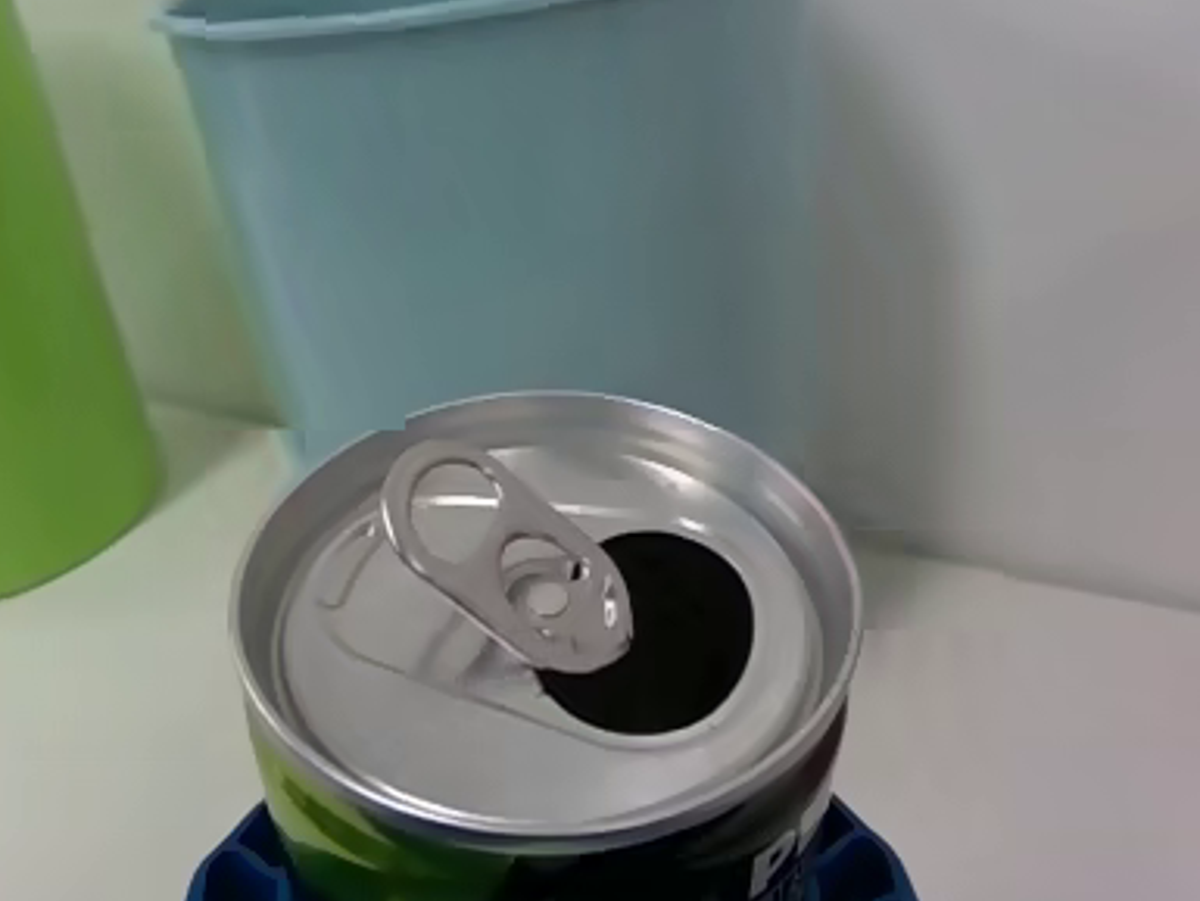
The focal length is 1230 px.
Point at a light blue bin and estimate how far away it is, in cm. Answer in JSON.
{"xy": [624, 141], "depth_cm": 25.4}
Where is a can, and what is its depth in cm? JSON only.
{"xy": [562, 780], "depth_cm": 9.9}
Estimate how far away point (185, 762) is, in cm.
38.7
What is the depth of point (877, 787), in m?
0.337
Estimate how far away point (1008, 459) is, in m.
0.394
